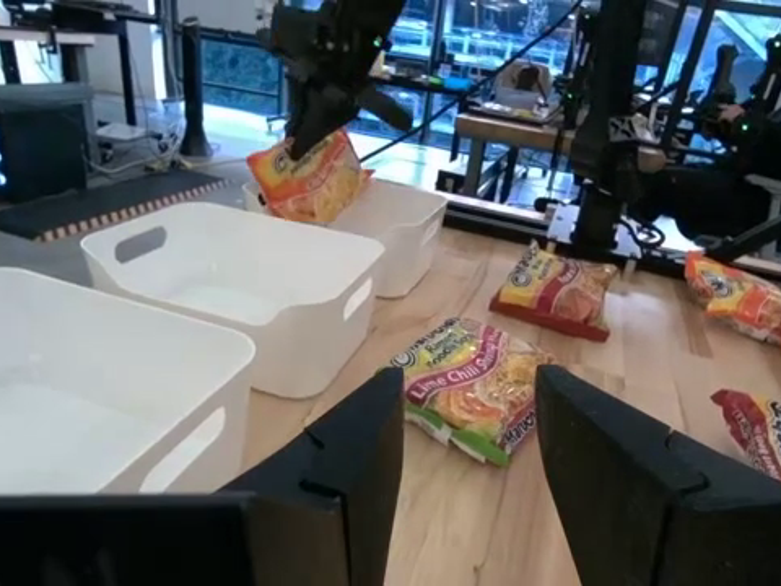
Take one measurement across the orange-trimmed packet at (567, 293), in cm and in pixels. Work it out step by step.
True span ≈ 9.7 cm
Edge pixels: (508, 275), (603, 304)
Span in pixels = √((603 − 508)² + (304 − 275)²) = 99 px
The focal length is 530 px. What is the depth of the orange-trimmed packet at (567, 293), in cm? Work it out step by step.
Distance from the camera = focal length × true span / span in pixels = 530 × 9.7 / 99 = 51.9 cm
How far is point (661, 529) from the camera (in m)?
0.061
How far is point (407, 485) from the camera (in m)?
0.313
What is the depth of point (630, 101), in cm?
64.3
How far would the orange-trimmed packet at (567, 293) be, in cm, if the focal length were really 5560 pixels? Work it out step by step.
Distance from the camera = focal length × true span / span in pixels = 5560 × 9.7 / 99 = 544.8 cm
